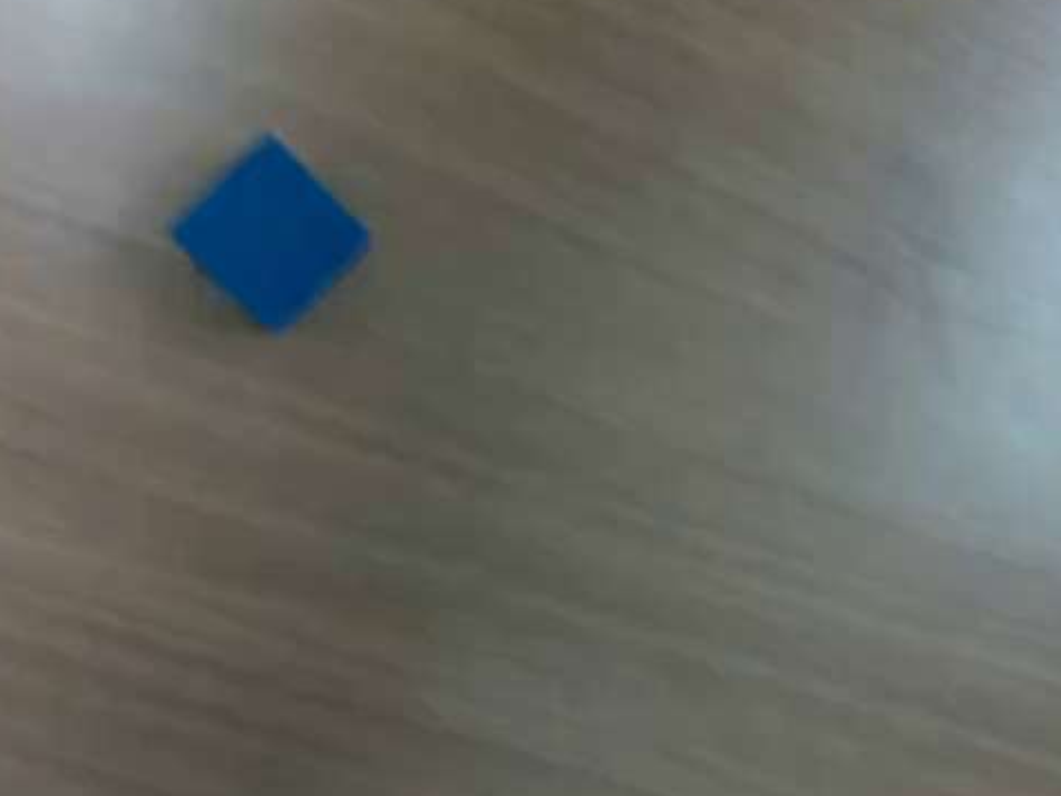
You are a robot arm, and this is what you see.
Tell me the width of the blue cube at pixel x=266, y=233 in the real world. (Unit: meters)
0.026 m.
